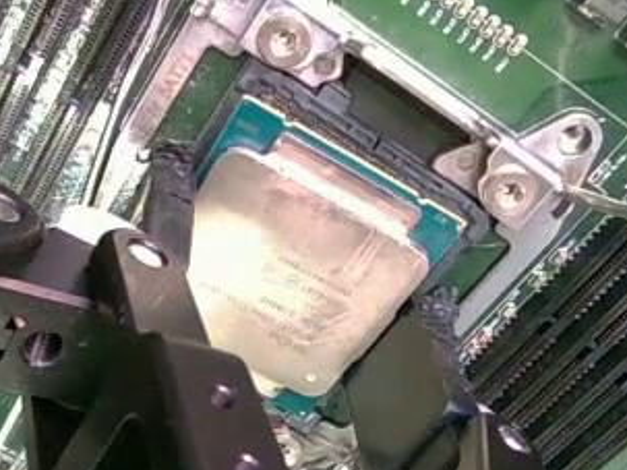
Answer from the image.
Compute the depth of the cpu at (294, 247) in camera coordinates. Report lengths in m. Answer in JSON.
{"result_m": 0.144}
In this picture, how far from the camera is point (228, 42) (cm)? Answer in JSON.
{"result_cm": 13.8}
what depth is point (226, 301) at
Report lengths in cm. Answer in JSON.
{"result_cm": 14.8}
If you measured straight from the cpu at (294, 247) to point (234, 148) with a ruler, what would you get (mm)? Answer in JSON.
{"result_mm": 20}
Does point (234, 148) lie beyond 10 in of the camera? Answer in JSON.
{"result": false}
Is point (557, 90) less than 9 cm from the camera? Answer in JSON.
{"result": false}
